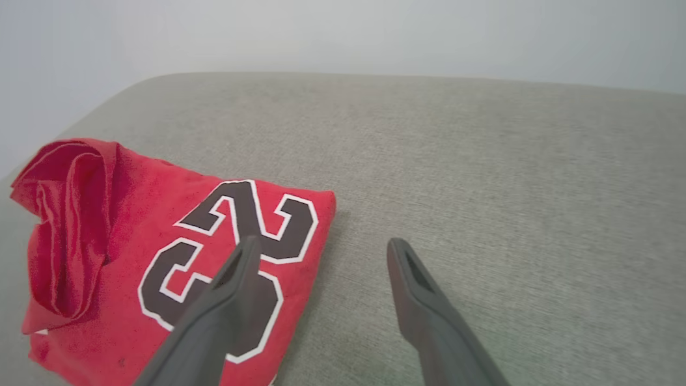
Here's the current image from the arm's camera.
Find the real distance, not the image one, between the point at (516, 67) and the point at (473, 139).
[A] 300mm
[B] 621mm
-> A
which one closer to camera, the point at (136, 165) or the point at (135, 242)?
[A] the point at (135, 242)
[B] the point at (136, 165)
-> A
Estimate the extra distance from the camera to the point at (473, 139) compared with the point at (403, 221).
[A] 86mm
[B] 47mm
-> B
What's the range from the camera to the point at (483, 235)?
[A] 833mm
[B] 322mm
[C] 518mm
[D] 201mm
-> D
